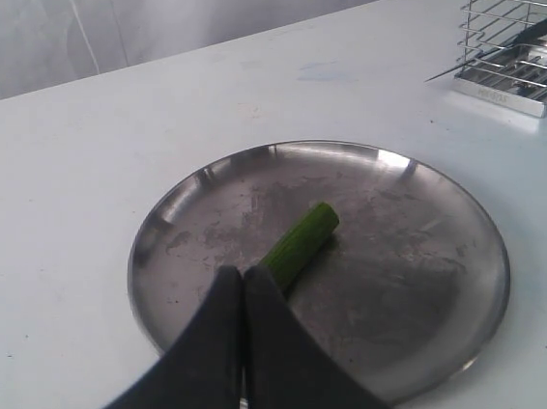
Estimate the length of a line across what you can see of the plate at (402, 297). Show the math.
True size ≈ 24.9 cm
Opposite edges: (144, 221), (507, 303)
Size in pixels = √((507 - 144)² + (303 - 221)²) = 372 px
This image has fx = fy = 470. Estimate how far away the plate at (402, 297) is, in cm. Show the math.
Distance = focal length × true size / size in pixels = 470 × 24.9 / 372 = 31.5 cm
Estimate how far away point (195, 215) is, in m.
0.388
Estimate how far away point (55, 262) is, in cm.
36.4
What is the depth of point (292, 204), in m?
0.390
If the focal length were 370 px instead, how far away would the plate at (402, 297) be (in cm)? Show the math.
Distance = focal length × true size / size in pixels = 370 × 24.9 / 372 = 24.8 cm
